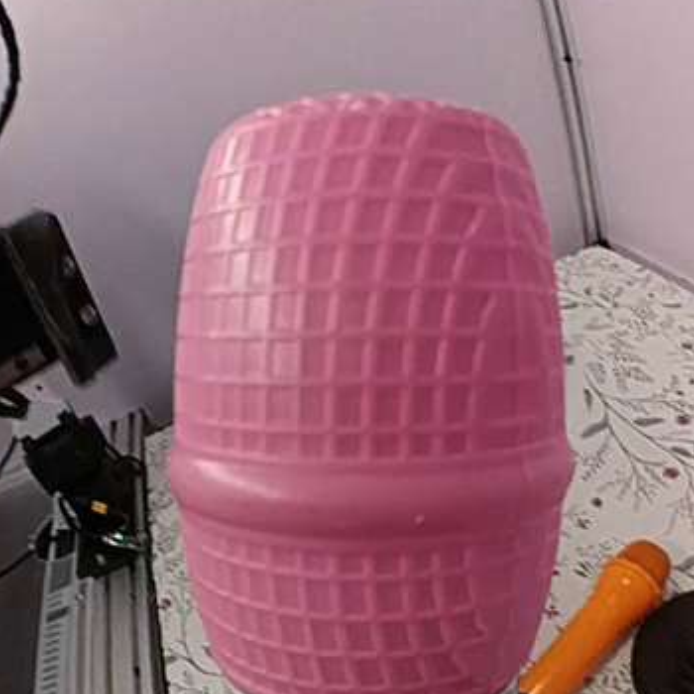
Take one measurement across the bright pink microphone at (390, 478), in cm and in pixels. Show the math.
Real size ≈ 3.8 cm
Edges: (171, 478), (568, 478)
Apparent size = 568 − 171 = 397 px
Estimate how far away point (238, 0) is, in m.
0.73
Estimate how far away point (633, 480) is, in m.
0.56
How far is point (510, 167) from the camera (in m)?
0.06
